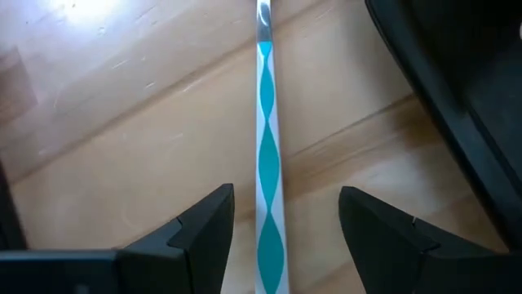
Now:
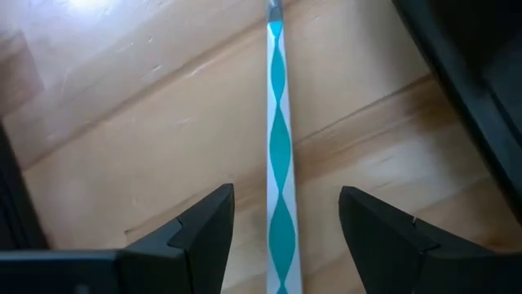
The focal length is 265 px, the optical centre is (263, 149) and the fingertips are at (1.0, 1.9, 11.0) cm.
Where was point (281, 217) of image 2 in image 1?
[269, 234]
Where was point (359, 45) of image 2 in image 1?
[346, 64]
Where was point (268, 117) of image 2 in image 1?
[257, 133]
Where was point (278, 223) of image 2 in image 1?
[266, 240]
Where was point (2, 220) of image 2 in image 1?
out of view
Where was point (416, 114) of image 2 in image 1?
[402, 132]
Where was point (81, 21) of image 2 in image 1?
[77, 39]
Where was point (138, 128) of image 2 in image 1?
[129, 144]
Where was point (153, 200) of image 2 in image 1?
[142, 216]
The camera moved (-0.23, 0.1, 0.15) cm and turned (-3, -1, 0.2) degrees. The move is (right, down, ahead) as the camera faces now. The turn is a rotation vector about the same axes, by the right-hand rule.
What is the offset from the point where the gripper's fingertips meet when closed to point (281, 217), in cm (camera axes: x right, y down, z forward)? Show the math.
In image 1: (269, 234)
Lens distortion: small
With the camera's turn undone = (269, 234) rotated by (3, 1, -0.2) degrees = (274, 219)
Disparity in x = 274 - 281 = -7 px, too small to triangulate
Depth ≈ 10.3 cm
Right of the camera = (x - centre x) * depth / focal length = (281 - 263) * 10.3 / 265 = 0.7 cm
Down from the camera = (y - centre y) * depth / focal length = (217 - 149) * 10.3 / 265 = 2.6 cm
From the fingertips = (right, down, depth) - fingertips = (0.7, 2.6, 10.3) - (1.0, 1.9, 11.0) = (-0.3, 0.7, -0.7) cm
Would closing now pinch that exact spot? yes
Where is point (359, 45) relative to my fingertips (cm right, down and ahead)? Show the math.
In image 1: (346, 64)
Lens distortion: small
With the camera's turn undone = (346, 64) rotated by (3, 1, -0.2) degrees = (352, 48)
Disparity in x = 352 - 359 = -7 px, too small to triangulate
Depth ≈ 10.3 cm
Right of the camera = (x - centre x) * depth / focal length = (359 - 263) * 10.3 / 265 = 3.7 cm
Down from the camera = (y - centre y) * depth / focal length = (45 - 149) * 10.3 / 265 = -4.0 cm
From the fingertips = (right, down, depth) - fingertips = (3.7, -4.0, 10.3) - (1.0, 1.9, 11.0) = (2.7, -5.9, -0.7) cm
Would closing now pinch that exact spot? no
